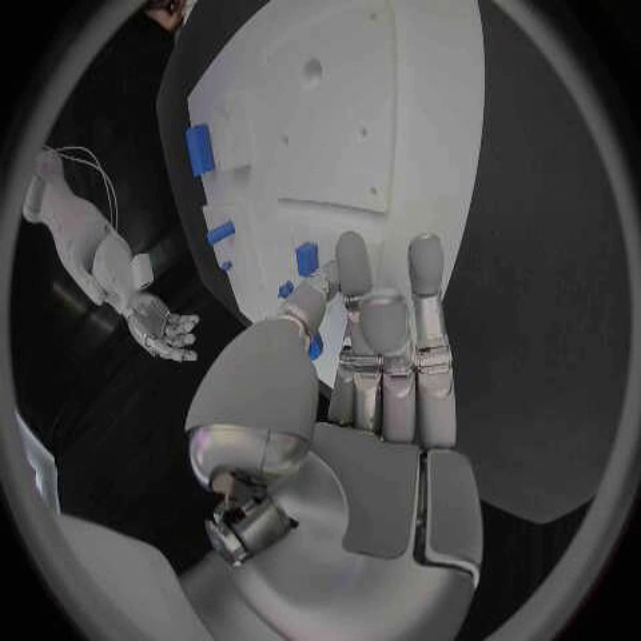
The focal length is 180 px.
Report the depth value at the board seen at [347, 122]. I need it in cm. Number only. 8.7
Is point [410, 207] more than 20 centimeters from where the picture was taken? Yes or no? No
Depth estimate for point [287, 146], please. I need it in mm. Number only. 121
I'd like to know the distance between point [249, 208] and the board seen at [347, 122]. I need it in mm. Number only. 160
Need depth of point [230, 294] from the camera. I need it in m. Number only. 0.431
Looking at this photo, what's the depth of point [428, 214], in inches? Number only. 3.7
